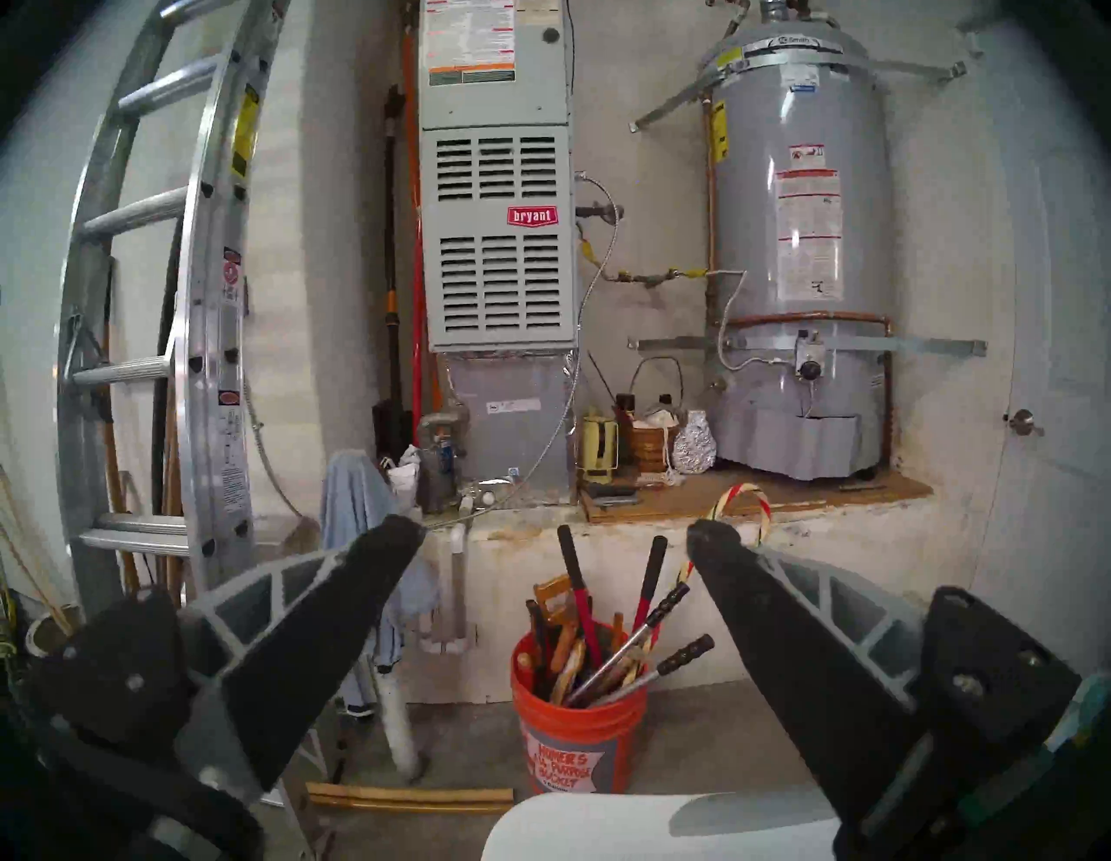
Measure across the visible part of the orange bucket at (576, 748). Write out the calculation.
True size ≈ 27.1 cm
Edges: (517, 713), (644, 714)
Apparent size = √((644 − 517)² + (714 − 713)²) = 127 px
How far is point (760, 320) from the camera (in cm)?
121.9
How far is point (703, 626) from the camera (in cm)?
118.0
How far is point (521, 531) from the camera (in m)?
1.10
